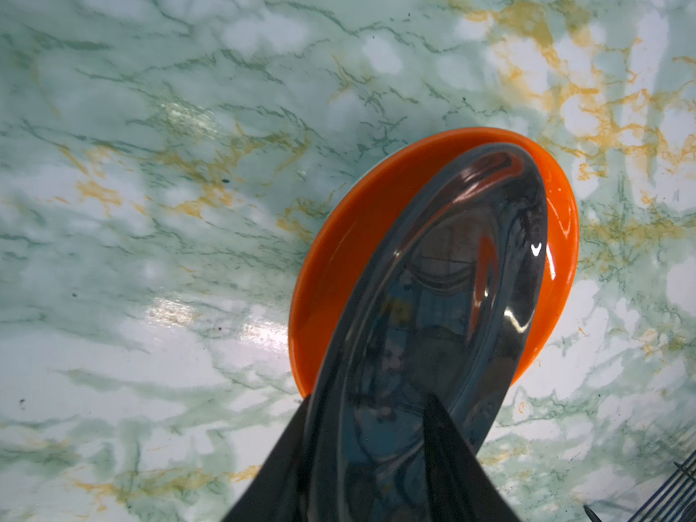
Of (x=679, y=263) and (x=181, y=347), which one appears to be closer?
(x=181, y=347)

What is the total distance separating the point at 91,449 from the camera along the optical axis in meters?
0.152

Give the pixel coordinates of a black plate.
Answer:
(446, 279)

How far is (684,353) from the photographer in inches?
10.47

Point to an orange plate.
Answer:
(342, 253)

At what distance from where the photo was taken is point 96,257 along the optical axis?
0.399 feet

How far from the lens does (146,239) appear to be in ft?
0.404

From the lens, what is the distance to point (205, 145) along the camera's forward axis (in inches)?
4.54

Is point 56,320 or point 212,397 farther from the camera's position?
point 212,397

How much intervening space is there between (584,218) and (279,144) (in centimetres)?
18.8

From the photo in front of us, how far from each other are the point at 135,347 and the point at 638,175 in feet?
0.972

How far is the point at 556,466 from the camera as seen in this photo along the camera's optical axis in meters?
0.276

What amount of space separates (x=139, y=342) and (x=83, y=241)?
46 millimetres

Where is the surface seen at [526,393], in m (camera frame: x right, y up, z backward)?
(0.139, -0.097, -0.224)

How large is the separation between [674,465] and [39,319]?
62.2cm

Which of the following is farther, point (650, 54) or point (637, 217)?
point (637, 217)

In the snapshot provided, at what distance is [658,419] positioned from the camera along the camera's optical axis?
30.0 cm

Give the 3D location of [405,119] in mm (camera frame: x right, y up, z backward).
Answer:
(26, 60, -128)

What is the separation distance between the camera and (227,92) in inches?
4.35
